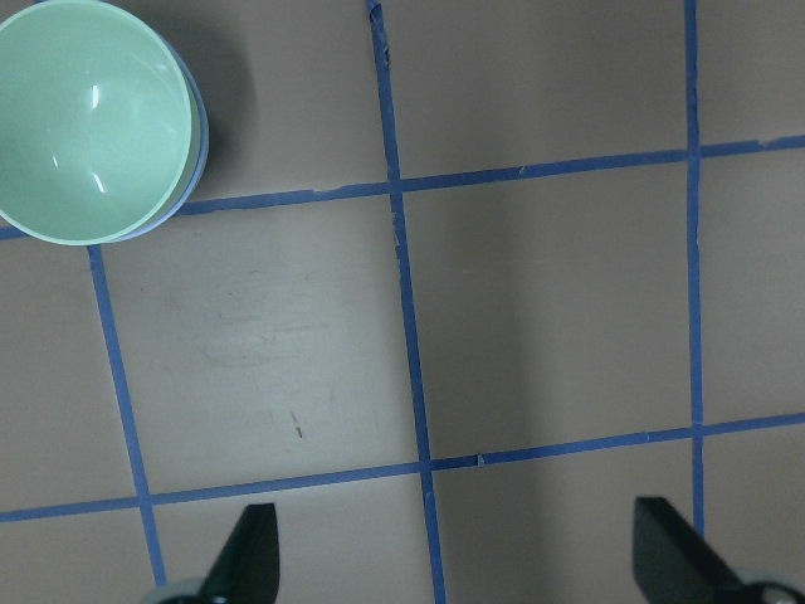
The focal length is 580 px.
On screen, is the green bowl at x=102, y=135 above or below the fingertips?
above

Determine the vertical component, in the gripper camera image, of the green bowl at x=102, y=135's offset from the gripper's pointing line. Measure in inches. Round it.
6 inches up

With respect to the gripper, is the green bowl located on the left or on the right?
left

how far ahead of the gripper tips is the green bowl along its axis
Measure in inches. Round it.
about 11 inches

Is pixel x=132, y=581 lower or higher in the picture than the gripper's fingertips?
lower

